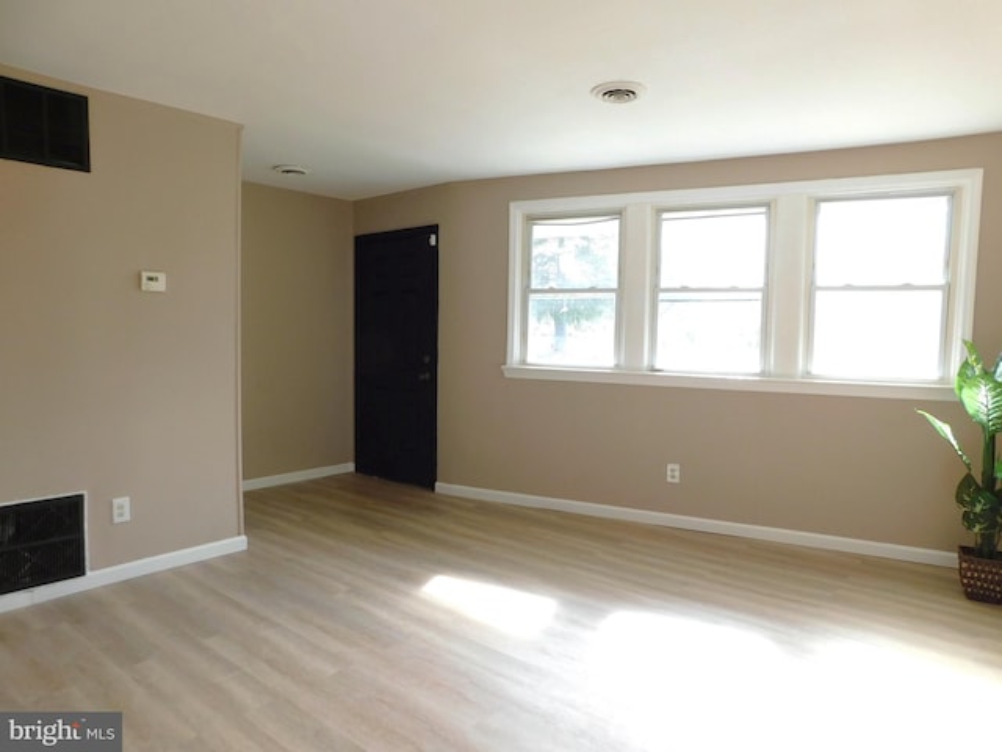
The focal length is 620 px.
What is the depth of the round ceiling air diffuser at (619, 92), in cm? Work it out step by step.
Opposite edges: (591, 92), (641, 92)
Physical size ≈ 23.4 cm
Size in pixels = 641 - 591 = 50 px
Distance from the camera = focal length · physical size / size in pixels = 620 · 23.4 / 50 = 290.2 cm
